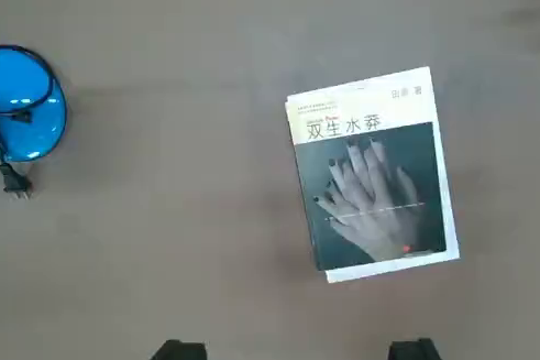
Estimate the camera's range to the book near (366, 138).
50.5cm
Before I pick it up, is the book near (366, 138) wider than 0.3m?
No
